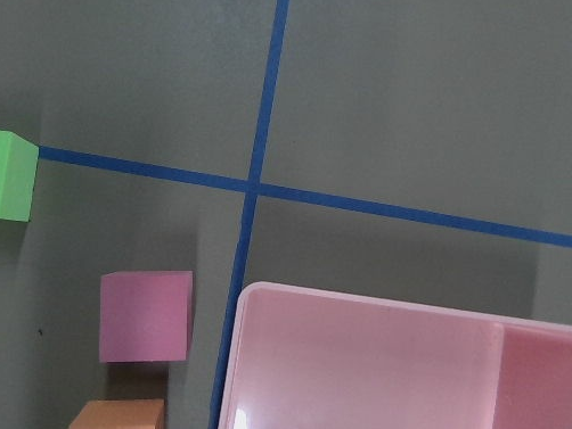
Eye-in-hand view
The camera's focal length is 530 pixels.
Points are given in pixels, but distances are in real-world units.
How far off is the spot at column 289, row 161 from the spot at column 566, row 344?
about 0.247 m
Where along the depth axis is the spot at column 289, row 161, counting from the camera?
about 0.440 m
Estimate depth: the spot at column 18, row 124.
about 0.414 m
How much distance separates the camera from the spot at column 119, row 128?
about 0.424 m
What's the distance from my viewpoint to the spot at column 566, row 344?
about 0.383 m
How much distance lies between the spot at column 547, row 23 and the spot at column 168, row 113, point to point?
about 0.340 m
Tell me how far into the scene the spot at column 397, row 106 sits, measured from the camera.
about 0.454 m
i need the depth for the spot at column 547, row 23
about 0.474 m
